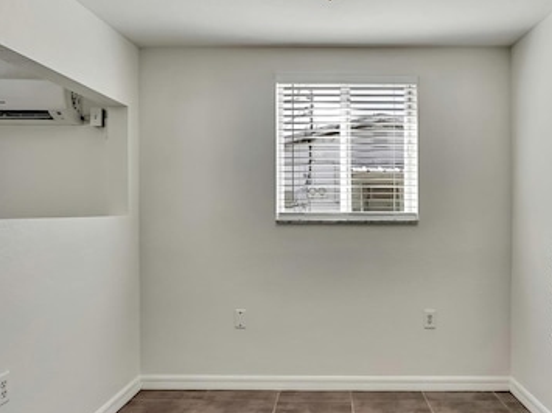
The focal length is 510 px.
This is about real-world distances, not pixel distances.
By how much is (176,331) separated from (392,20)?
245 cm

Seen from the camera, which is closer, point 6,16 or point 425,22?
point 6,16

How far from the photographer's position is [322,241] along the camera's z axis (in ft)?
11.7

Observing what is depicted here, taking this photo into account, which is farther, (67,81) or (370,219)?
(370,219)

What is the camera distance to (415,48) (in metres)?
3.61

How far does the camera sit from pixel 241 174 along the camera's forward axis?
3608mm

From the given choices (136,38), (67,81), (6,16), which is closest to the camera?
(6,16)

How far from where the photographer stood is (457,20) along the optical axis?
3110 mm

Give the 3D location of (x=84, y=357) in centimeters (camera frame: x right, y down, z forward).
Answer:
(-105, 84, 277)

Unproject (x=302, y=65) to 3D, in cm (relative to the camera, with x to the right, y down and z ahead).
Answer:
(18, -96, 363)

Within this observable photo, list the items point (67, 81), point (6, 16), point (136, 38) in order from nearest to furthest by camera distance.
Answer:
1. point (6, 16)
2. point (67, 81)
3. point (136, 38)

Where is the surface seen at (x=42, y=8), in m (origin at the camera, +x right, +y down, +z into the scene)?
(-1.07, -0.90, 2.47)

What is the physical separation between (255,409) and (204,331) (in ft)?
2.25

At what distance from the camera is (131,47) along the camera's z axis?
11.6 feet

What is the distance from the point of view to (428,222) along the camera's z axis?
354cm

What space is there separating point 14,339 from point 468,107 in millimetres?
3082

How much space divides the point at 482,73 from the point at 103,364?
3119mm

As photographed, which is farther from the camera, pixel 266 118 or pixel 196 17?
pixel 266 118

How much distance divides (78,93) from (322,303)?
2076mm

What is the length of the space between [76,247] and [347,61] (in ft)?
7.09

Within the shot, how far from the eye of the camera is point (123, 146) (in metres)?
3.43

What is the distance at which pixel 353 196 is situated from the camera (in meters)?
3.60

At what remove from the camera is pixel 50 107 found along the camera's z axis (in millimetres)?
3429
